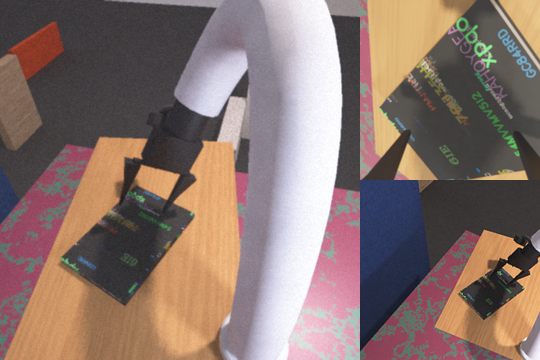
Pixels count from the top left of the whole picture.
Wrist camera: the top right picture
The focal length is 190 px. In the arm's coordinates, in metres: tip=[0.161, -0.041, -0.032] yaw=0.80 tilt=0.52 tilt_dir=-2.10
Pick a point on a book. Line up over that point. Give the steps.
Book: at (486, 103)
Where the gripper would land: (478, 111)
Error right in the picture ≈ 0.007 m
Error up in the picture ≈ 0.011 m
Picture right, in the arm's axes = (cos(yaw), sin(yaw)) = (cos(0.80), sin(0.80)) = (0.697, 0.717)
Picture up, in the arm's axes = (-sin(yaw), cos(yaw)) = (-0.717, 0.697)
Move = error right × picture right + error up × picture up = 0.007 × (0.697, 0.717) + 0.011 × (-0.717, 0.697) = (-0.003, 0.013) m
Goal = tip + move = (0.161, -0.041) + (-0.003, 0.013) = (0.158, -0.028) m
Length of the move = √((-0.003)² + 0.013²) = 0.013 m
Already lined up (within 0.02 m)? 0.013 < 0.02, so yes
